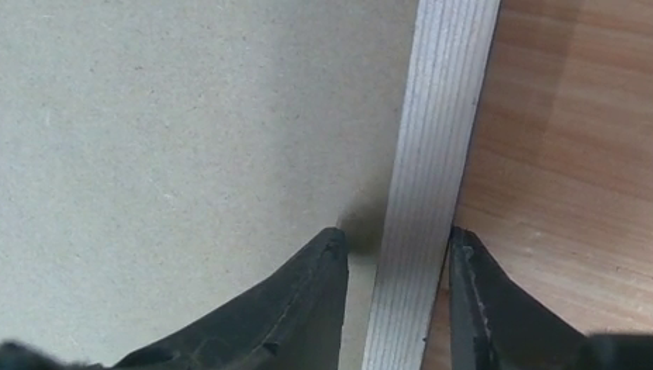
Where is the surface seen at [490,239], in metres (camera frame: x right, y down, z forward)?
(0.042, 0.014, 0.149)

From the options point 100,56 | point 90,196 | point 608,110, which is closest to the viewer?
point 608,110

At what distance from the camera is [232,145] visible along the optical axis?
0.152 meters

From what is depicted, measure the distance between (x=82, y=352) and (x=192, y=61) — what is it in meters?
0.114

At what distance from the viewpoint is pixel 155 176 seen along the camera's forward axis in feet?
0.532

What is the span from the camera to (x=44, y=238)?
18.8 centimetres

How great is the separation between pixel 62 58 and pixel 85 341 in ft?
0.312

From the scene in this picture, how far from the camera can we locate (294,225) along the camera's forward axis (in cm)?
15.8

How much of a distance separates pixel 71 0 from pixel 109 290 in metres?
0.085

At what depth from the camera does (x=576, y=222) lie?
0.139 meters

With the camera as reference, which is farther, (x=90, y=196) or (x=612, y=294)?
(x=90, y=196)

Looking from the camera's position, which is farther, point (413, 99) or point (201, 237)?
point (201, 237)

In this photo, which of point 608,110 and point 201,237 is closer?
point 608,110

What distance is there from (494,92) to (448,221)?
32 mm

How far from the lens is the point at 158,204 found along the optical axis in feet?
0.547

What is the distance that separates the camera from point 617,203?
13.3 centimetres

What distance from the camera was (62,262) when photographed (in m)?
0.191

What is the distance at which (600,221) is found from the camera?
5.38 inches

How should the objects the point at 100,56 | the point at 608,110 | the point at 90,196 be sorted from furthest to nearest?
the point at 90,196 > the point at 100,56 > the point at 608,110

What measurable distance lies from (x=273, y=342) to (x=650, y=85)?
0.094 meters

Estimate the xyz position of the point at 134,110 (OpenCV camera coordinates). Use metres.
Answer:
(-0.046, -0.018, 0.155)

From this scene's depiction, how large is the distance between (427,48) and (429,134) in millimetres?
19

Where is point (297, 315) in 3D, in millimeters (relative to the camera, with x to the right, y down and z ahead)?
(-4, 20, 94)
